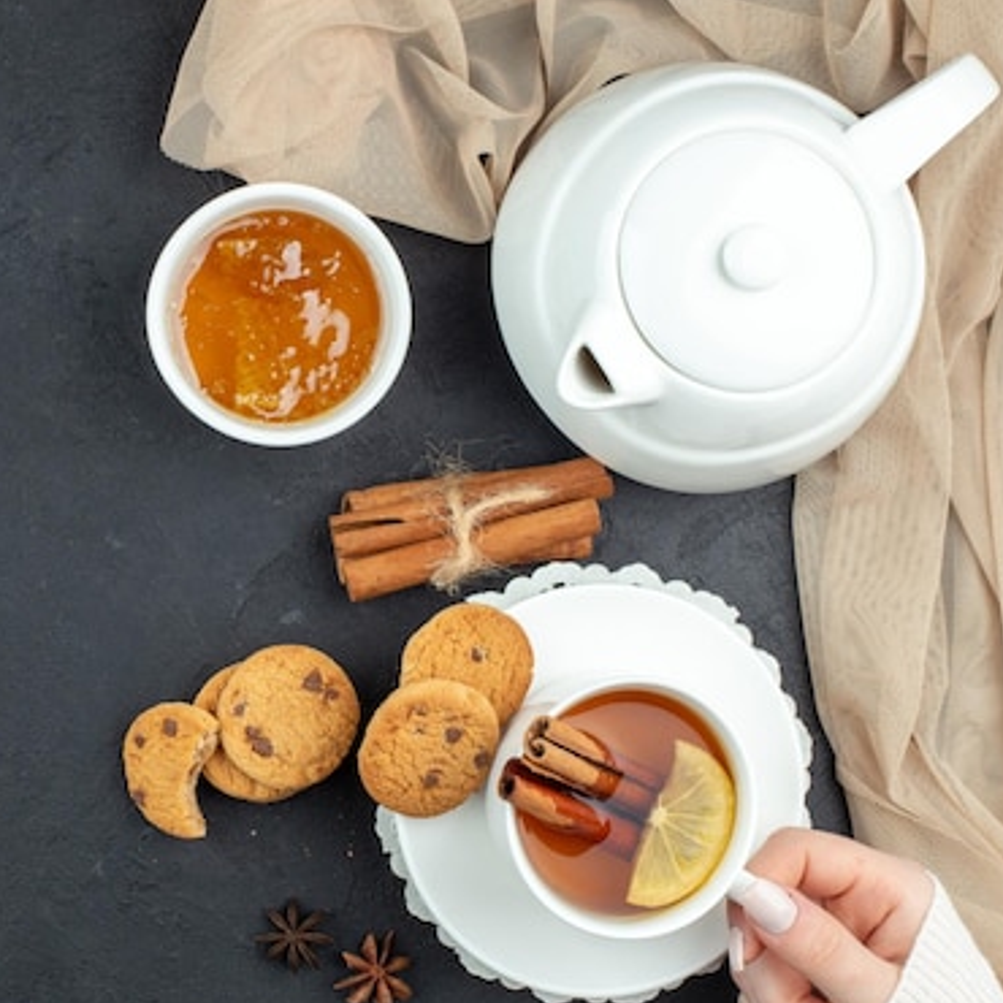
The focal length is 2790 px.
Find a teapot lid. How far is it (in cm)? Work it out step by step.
Pixel: (749, 261)
Edges: (654, 166), (838, 353)
Span in the image = √((838 - 654)² + (353 - 166)²) = 262 px
Actual span ≈ 8.8 cm
Depth = focal length · actual span / span in the image = 2790 · 8.8 / 262 = 93.7 cm
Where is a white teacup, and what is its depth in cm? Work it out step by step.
Pixel: (651, 914)
Edges: (516, 717), (725, 895)
Span in the image = √((725 - 516)² + (895 - 717)²) = 275 px
Actual span ≈ 9.1 cm
Depth = focal length · actual span / span in the image = 2790 · 9.1 / 275 = 92.3 cm
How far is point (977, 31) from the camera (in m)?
0.996
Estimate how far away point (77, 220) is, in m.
1.059
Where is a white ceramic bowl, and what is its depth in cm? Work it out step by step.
Pixel: (188, 264)
Edges: (147, 291), (407, 332)
Span in the image = √((407 - 147)² + (332 - 291)²) = 263 px
Actual span ≈ 9.5 cm
Depth = focal length · actual span / span in the image = 2790 · 9.5 / 263 = 100.8 cm
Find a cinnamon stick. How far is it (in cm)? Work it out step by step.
Pixel: (478, 483)
Edges: (340, 500), (605, 473)
Span in the image = √((605 - 340)² + (500 - 473)²) = 266 px
Actual span ≈ 9.9 cm
Depth = focal length · actual span / span in the image = 2790 · 9.9 / 266 = 103.8 cm
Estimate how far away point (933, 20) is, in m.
1.001
